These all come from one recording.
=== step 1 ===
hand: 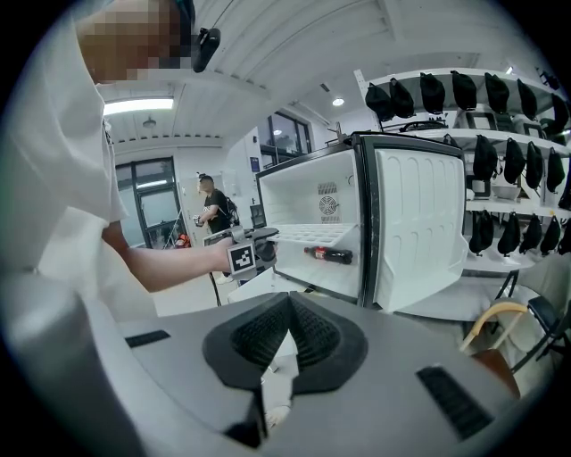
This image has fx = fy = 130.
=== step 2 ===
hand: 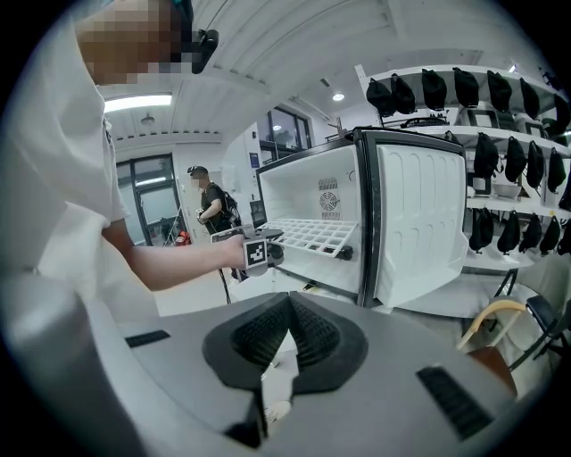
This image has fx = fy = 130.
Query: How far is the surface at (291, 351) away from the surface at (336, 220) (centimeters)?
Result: 49.6 cm
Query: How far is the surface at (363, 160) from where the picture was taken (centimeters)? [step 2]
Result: 23.0 cm
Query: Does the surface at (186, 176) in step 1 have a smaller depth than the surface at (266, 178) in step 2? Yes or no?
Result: no
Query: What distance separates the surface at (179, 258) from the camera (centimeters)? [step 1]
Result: 22.0 cm
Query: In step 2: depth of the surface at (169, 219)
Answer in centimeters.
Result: 239.5 cm
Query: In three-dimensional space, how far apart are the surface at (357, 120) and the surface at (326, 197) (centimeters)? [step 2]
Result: 559.6 cm
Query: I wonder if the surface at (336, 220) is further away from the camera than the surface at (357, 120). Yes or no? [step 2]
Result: no
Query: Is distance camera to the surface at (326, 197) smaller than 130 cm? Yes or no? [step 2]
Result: yes
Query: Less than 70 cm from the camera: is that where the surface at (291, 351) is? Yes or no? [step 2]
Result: yes
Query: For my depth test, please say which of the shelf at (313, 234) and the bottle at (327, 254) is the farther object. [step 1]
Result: the bottle
